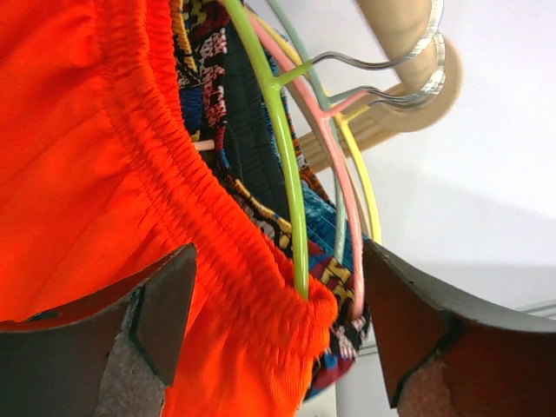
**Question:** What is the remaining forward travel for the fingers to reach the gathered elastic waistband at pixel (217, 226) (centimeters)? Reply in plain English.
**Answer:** The gathered elastic waistband at pixel (217, 226) lies ahead of the gripper tips, along the gripper axis, by 3.0 cm.

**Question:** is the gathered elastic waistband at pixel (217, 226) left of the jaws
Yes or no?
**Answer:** yes

